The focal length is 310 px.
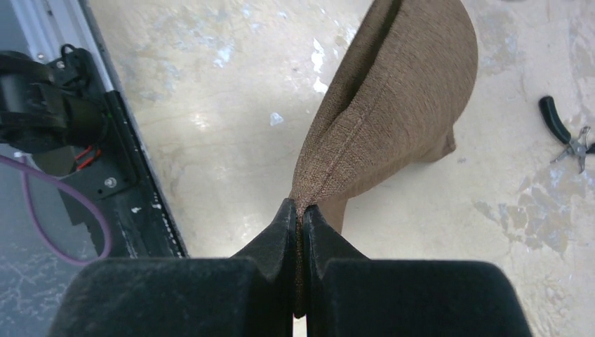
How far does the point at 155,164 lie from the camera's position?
409 millimetres

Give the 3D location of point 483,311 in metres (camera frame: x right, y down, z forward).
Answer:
(0.018, 0.014, 0.030)

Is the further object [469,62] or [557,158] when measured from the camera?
[557,158]

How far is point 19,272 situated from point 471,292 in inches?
23.03

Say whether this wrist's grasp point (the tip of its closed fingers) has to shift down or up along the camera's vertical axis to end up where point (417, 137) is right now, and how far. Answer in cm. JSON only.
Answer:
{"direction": "up", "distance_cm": 3.6}

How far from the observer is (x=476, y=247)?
366 mm

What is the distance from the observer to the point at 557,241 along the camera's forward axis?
35.5 cm

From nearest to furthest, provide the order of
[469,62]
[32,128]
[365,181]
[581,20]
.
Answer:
[365,181]
[469,62]
[32,128]
[581,20]

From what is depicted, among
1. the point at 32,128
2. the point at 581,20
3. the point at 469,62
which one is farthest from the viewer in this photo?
the point at 581,20

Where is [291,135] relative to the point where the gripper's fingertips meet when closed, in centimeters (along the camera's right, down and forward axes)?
(-1.3, -6.4, 23.8)

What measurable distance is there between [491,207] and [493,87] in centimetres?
14.3

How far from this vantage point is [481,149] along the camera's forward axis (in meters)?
0.363

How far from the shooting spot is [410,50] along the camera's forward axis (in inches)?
6.46

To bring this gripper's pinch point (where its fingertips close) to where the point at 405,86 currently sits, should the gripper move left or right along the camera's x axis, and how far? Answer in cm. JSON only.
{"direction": "right", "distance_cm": 5.6}

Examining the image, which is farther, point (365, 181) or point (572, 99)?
point (572, 99)

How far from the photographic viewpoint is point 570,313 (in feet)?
1.166

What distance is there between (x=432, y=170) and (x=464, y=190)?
0.045 metres

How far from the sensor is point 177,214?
0.407 meters

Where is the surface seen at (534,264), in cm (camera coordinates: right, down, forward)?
(27.5, 10.8, 35.9)

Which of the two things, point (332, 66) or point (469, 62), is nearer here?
point (469, 62)

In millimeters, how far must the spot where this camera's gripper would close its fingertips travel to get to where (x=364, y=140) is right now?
45

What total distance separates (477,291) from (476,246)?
39.2 centimetres

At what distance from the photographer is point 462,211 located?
36.6 centimetres

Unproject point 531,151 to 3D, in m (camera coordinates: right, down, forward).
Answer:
(0.270, -0.027, 0.356)

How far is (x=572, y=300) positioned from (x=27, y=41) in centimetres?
78.1

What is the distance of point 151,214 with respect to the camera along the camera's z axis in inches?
16.03

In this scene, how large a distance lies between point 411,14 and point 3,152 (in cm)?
54.4
